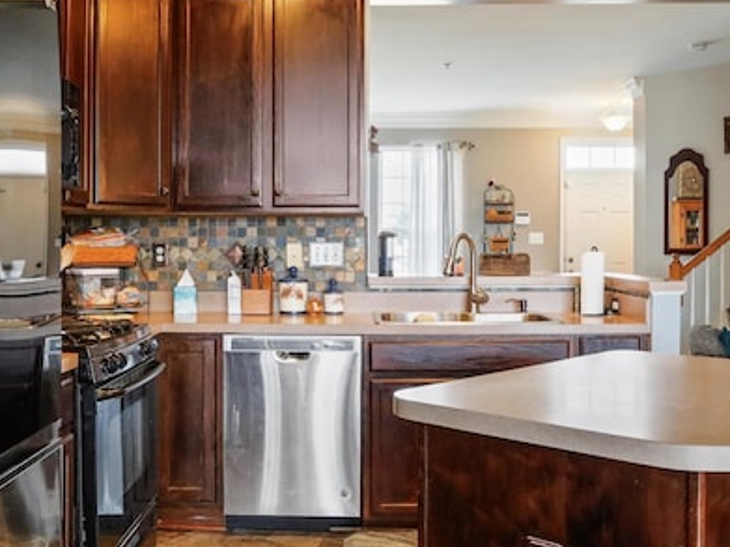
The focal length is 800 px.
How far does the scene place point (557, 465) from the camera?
1.37 m

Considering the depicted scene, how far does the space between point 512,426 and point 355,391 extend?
1.95m

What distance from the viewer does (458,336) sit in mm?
3323

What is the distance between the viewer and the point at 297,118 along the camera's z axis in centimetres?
349

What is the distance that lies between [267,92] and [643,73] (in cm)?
465

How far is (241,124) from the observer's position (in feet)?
11.4

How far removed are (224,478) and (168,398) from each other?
40 cm

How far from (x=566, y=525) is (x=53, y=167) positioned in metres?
1.30

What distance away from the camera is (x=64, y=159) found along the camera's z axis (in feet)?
9.08

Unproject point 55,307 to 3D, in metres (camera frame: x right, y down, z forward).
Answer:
(-0.71, 0.08, 1.81)

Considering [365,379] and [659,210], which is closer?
[365,379]

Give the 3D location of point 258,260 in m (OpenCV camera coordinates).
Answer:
(-0.51, -0.06, 3.82)

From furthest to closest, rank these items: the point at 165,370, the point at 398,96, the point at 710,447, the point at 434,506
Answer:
the point at 398,96
the point at 165,370
the point at 434,506
the point at 710,447

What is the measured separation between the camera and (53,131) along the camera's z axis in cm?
178

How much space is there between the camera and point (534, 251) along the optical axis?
941cm

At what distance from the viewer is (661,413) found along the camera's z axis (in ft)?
4.62

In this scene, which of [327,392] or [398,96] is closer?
[327,392]

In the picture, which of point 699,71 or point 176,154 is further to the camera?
point 699,71

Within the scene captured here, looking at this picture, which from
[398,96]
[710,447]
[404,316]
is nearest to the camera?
[710,447]

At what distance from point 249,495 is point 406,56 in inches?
168

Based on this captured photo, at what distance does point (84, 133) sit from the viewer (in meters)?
3.10

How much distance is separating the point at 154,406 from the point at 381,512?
1.03 metres

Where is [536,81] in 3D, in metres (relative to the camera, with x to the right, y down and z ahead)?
(1.59, -1.79, 7.48)
